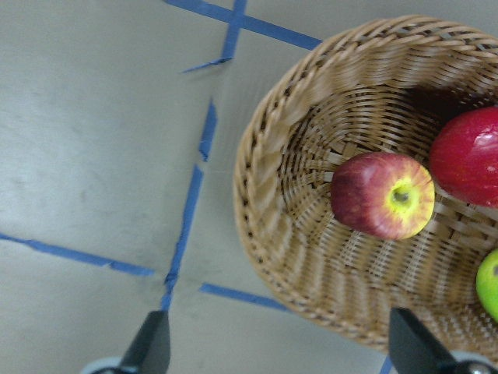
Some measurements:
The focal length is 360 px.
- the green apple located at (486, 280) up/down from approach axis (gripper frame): down 3.9 cm
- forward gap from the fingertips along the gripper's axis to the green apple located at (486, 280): 15.5 cm
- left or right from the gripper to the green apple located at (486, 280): right
